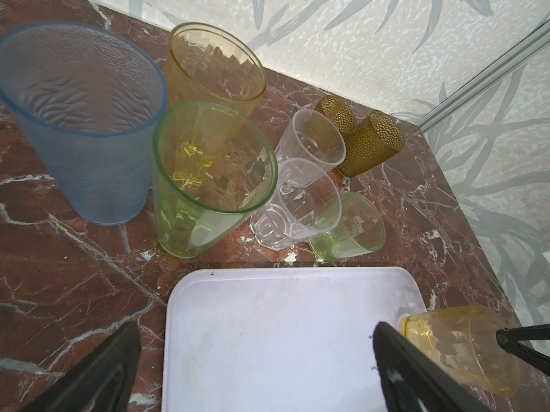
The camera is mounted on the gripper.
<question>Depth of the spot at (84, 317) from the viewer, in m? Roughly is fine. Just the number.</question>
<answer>0.18</answer>
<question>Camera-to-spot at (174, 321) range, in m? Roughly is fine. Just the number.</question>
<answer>0.21</answer>
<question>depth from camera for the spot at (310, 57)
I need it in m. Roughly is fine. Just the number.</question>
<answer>0.51</answer>
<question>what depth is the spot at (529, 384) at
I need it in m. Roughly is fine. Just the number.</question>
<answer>0.46</answer>
